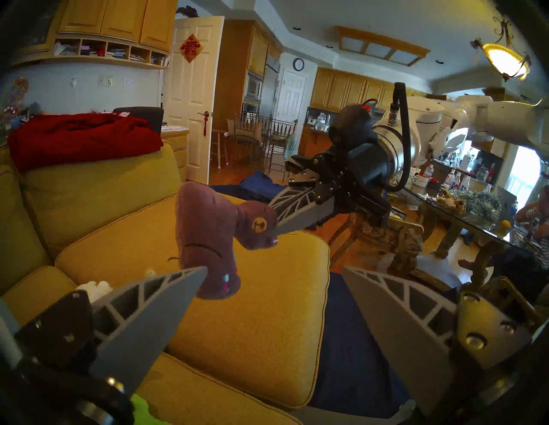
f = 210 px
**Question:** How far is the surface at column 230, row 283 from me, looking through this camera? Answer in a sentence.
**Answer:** From where the picture was taken, the surface at column 230, row 283 is about 14.3 cm away.

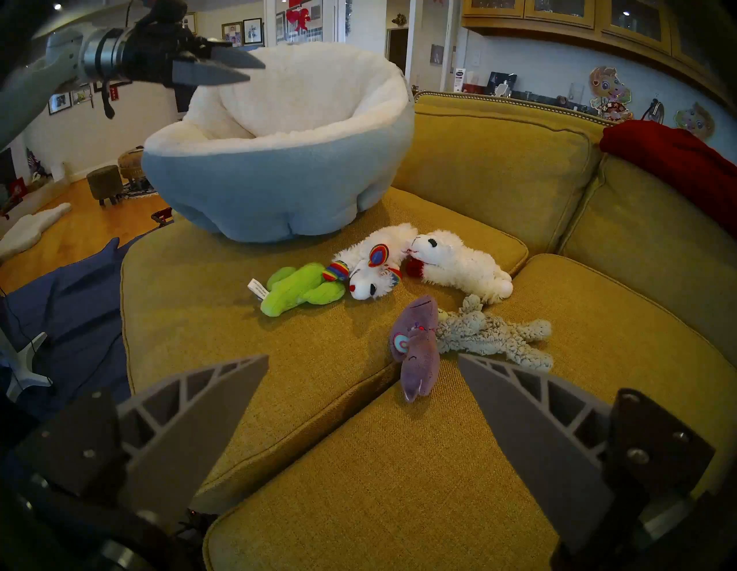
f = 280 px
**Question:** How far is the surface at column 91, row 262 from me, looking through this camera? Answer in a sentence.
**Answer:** From where the picture was taken, the surface at column 91, row 262 is about 152.1 cm away.

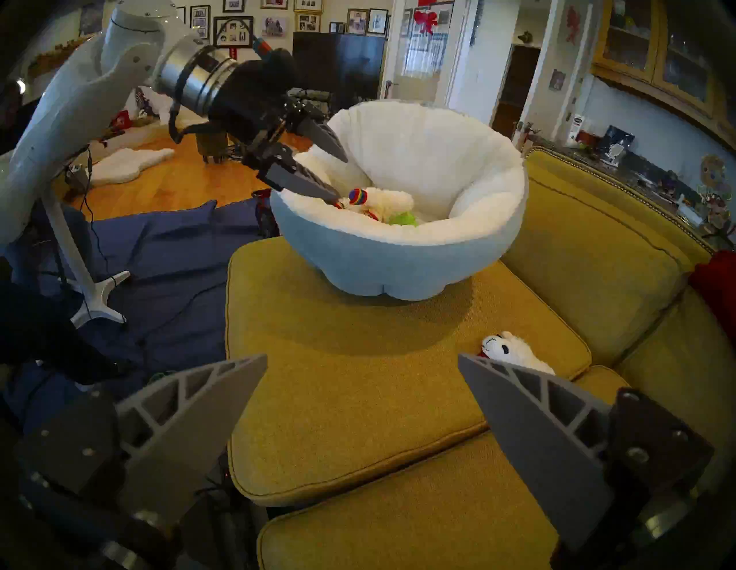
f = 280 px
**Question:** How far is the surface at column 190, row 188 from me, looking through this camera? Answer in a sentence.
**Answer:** From where the picture was taken, the surface at column 190, row 188 is about 236.9 cm away.

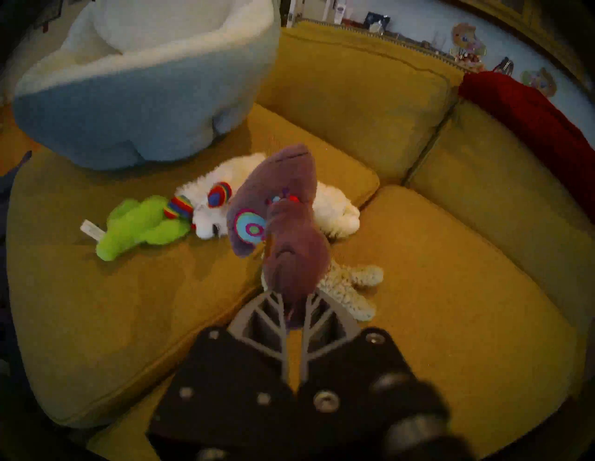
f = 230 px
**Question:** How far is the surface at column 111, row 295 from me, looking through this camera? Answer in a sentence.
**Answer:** From where the picture was taken, the surface at column 111, row 295 is about 22.4 cm away.

